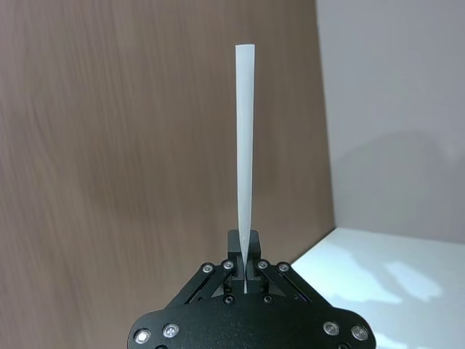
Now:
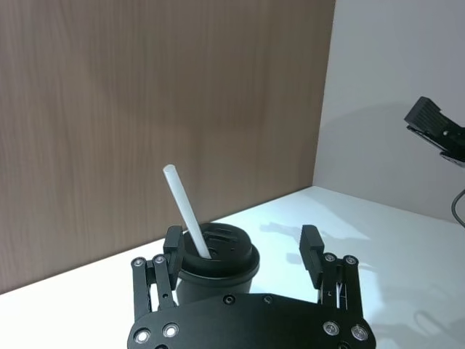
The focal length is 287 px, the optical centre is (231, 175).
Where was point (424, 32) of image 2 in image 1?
[386, 85]
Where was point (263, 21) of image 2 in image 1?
[231, 106]
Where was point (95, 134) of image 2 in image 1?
[72, 279]
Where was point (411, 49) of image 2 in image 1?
[378, 101]
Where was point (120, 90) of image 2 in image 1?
[94, 223]
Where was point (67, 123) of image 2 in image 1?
[37, 279]
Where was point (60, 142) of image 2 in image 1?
[31, 303]
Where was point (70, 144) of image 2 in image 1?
[43, 301]
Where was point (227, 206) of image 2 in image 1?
hidden
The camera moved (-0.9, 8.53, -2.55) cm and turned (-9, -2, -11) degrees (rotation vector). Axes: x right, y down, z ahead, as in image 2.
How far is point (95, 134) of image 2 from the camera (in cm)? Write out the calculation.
In image 1: (72, 279)
Lens distortion: small
Corrected for the turn = (72, 279) rotated by (9, 2, 11) degrees = (78, 200)
Parallax in y = 200 - 134 = 66 px
Pixels from centre = 200 - 175 = 25 px
Depth = (focal length · move down - pixels from centre · move ahead) / parallax = (287 · 8.53 - 25 · (-2.55)) / 66 = (2448.11 - (-63.75)) / 66 = 2511.86 / 66 = 38.1 cm
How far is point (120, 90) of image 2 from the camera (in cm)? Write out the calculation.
In image 1: (94, 223)
Lens distortion: small
Corrected for the turn = (94, 223) rotated by (9, 2, 11) degrees = (105, 152)
Parallax in y = 152 - 90 = 62 px
Pixels from centre = 152 - 175 = -23 px
Depth = (focal length · move down - pixels from centre · move ahead) / parallax = (287 · 8.53 - (-23) · (-2.55)) / 62 = (2448.11 - 58.65) / 62 = 2389.46 / 62 = 38.5 cm
